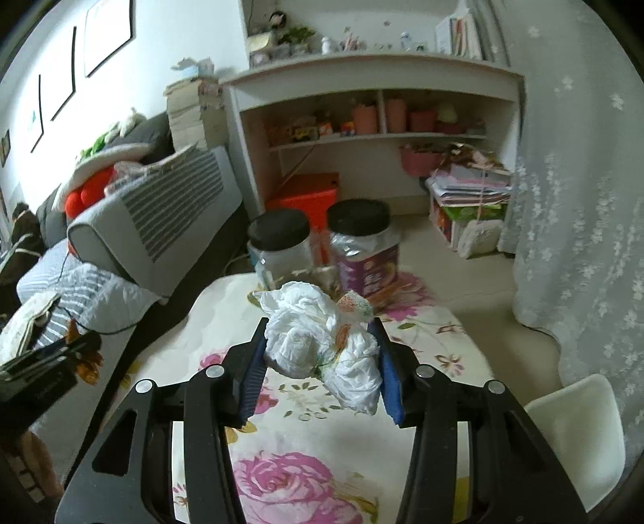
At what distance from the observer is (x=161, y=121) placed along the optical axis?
786 mm

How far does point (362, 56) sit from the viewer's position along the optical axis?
495 millimetres

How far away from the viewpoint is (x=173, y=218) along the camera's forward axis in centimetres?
63.9

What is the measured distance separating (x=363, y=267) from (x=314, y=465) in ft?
0.85

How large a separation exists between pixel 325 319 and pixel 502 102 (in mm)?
1053

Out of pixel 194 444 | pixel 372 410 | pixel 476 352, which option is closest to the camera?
pixel 194 444

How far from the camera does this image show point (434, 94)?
33.32 inches

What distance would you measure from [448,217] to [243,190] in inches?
37.67

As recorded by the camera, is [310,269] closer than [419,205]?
Yes

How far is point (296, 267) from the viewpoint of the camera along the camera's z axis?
1.168 ft

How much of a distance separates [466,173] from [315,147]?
0.67 metres

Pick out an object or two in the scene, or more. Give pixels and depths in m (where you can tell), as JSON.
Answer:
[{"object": "crumpled white tissue wad", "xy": [317, 343], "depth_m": 0.091}, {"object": "lace curtain", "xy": [583, 201]}]

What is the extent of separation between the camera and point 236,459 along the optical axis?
0.22 m

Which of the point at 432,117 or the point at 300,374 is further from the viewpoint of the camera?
the point at 432,117

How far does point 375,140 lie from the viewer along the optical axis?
3.394 ft

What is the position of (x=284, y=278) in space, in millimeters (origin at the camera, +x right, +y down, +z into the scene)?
(-56, 22, 364)

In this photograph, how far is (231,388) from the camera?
2.83 inches

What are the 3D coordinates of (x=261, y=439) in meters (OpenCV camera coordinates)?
(-0.075, 0.216, 0.242)
